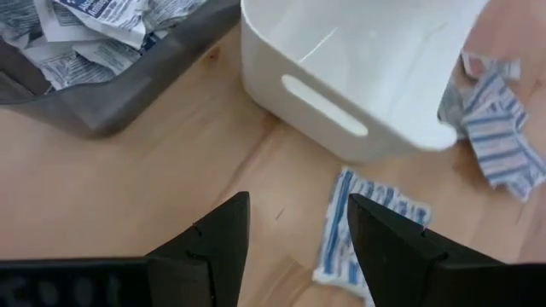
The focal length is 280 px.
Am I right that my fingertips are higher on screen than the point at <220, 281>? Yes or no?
Yes.
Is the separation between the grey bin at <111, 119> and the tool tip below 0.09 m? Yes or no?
No.
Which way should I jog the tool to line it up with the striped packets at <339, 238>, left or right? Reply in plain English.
Relative to the gripper, the striped packets at <339, 238> is on the right.
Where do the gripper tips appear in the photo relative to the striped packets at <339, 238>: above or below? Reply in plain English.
In the photo, the gripper tips are above the striped packets at <339, 238>.
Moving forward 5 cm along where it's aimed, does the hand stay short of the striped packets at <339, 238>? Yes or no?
Yes.
